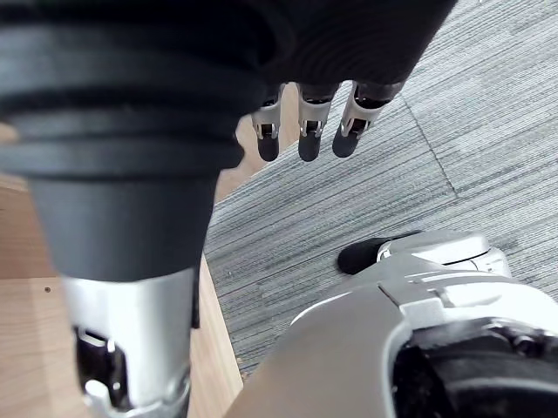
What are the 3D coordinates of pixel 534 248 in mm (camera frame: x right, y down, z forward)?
(503, 57, 491)

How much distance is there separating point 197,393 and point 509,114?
0.896 metres

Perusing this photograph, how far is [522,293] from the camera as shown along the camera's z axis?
0.107 metres

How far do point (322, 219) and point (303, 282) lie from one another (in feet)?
0.515

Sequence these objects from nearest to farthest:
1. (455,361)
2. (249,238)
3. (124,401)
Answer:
(124,401) → (455,361) → (249,238)

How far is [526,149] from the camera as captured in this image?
51.7 centimetres

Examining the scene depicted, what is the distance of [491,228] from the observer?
517 millimetres

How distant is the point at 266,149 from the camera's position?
19.1 centimetres

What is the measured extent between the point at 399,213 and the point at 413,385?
21.30 inches

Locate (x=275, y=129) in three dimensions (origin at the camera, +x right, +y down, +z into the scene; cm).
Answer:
(0.3, -5.9, 17.3)

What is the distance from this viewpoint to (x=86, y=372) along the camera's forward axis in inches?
2.50

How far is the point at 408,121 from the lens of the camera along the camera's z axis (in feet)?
1.965

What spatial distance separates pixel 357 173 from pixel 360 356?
0.578 meters

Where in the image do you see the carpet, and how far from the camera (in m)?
(488, 104), 0.549 m

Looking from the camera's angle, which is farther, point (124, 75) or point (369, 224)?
point (369, 224)

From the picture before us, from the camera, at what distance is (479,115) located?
1.812 feet

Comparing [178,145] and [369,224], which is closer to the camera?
[178,145]

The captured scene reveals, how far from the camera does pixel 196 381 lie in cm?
59.0
